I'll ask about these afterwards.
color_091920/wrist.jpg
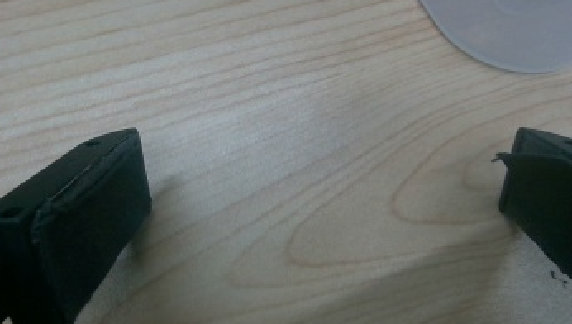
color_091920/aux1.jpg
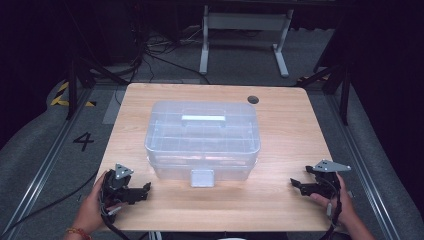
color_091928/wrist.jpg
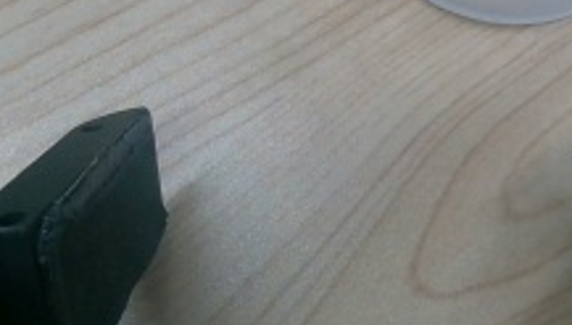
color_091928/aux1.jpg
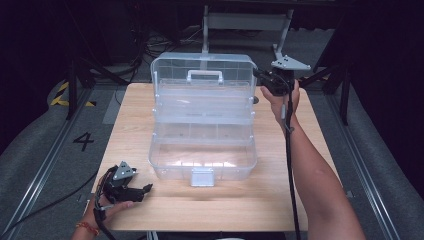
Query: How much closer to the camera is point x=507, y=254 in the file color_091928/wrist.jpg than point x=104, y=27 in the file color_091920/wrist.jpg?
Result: 0.8 in.
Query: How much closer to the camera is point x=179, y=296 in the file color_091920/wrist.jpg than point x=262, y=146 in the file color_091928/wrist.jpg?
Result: 0.8 in.
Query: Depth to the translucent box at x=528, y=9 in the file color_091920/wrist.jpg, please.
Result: 4.7 in.
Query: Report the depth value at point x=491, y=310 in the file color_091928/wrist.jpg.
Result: 3.9 in.
